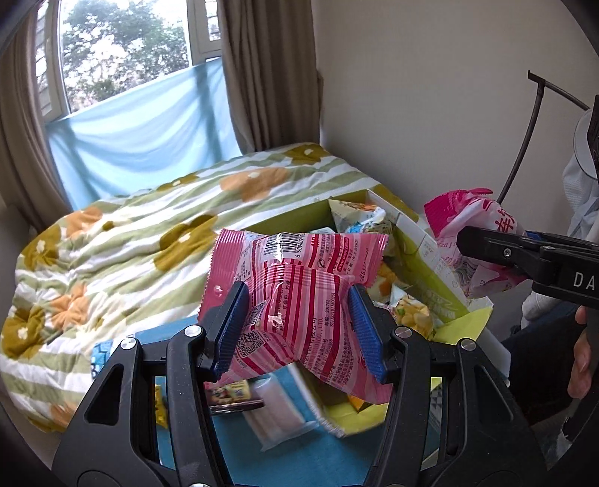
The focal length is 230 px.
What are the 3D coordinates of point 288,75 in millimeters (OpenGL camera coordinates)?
(-67, 901, -1146)

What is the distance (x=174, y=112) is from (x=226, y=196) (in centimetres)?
74.2

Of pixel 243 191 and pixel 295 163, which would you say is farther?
pixel 295 163

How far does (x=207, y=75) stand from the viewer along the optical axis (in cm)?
106.6

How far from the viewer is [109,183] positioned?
3.514 feet

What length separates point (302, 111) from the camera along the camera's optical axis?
1.33 m

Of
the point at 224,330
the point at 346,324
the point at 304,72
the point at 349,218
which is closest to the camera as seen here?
the point at 224,330

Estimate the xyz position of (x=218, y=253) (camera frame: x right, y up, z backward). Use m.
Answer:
(-0.051, -0.016, -0.139)

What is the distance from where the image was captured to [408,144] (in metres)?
0.86

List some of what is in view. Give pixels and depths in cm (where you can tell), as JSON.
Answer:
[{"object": "green snack box", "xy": [431, 274], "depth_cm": 31.1}, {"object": "wall", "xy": [431, 94], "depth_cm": 64.5}, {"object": "blue mat", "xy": [300, 461]}, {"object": "pink striped snack bag", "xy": [296, 296], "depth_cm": 10.3}, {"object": "white packet", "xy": [273, 416], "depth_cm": 21.7}, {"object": "flowered quilt", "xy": [131, 240], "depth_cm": 74.0}]

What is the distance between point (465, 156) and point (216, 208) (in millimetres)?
959

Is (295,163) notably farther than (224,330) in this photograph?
Yes

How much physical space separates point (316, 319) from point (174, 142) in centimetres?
146.0

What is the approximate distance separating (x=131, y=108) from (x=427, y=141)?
60.14 inches

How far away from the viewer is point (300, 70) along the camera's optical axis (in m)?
1.15

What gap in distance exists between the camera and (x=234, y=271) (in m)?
0.13

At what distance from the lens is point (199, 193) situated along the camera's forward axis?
0.92 meters

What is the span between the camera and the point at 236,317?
0.293 feet
